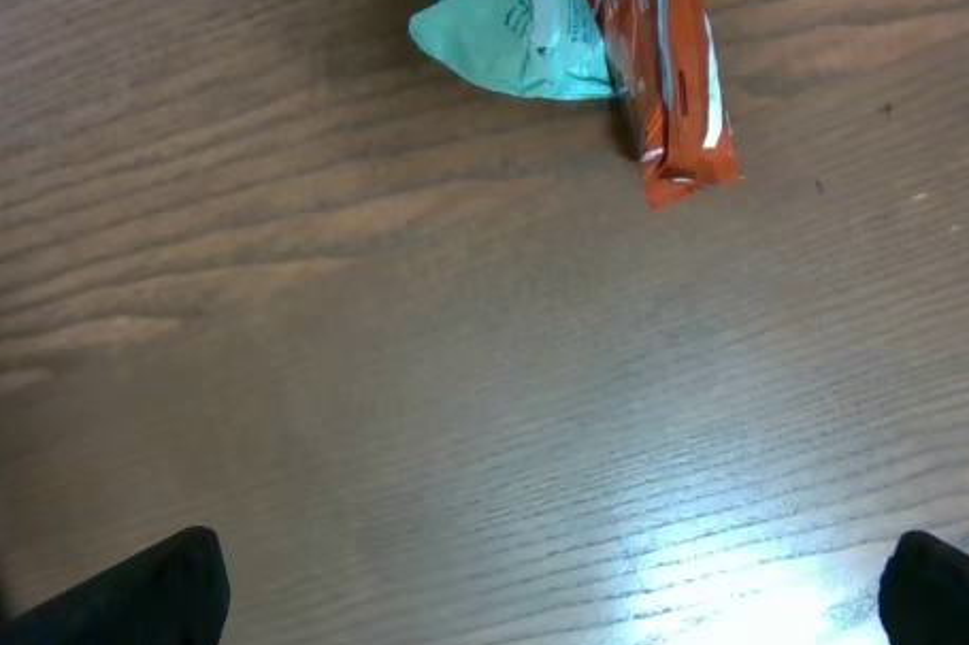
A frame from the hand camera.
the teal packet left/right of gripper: left
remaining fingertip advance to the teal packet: 17 centimeters
